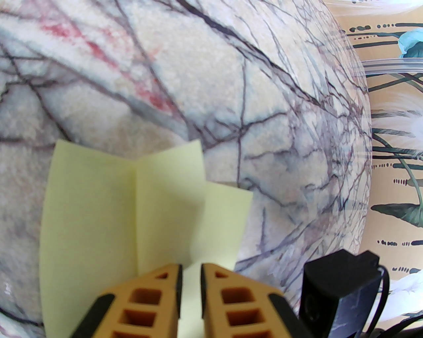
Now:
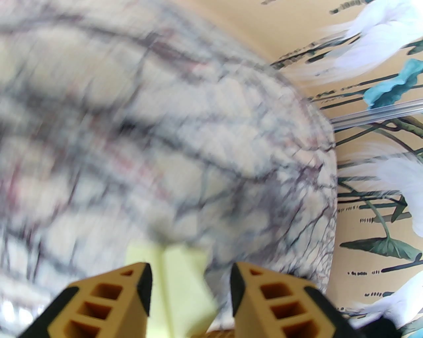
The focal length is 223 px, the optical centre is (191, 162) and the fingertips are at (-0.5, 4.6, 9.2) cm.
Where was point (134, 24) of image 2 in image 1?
out of view
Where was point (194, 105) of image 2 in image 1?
out of view
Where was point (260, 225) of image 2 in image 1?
[322, 173]
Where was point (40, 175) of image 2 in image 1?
out of view
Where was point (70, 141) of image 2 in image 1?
out of view
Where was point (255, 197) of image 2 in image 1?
[316, 127]
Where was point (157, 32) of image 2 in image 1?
out of view
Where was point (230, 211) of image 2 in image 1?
[290, 142]
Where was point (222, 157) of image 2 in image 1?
[271, 46]
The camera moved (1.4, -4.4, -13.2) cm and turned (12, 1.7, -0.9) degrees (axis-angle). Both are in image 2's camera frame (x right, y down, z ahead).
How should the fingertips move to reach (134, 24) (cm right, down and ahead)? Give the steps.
In image 1: out of view, so can't triangulate
Depth ≈ 21.9 cm
Right of the camera ≈ -6.9 cm
Down from the camera ≈ -16.6 cm
From the fingertips = (right, down, depth) - fingertips = (-6.9, -16.6, 21.9) - (-0.5, 4.6, 9.2) = (-6.4, -21.2, 12.7) cm
Between the fingers? no
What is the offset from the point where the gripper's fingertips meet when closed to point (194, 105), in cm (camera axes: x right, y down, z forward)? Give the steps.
In image 1: out of view, so can't triangulate
Depth ≈ 26.0 cm
Right of the camera ≈ 0.4 cm
Down from the camera ≈ -6.8 cm
From the fingertips = (right, down, depth) - fingertips = (0.4, -6.8, 26.0) - (-0.5, 4.6, 9.2) = (0.9, -11.4, 16.8) cm
Between the fingers? no
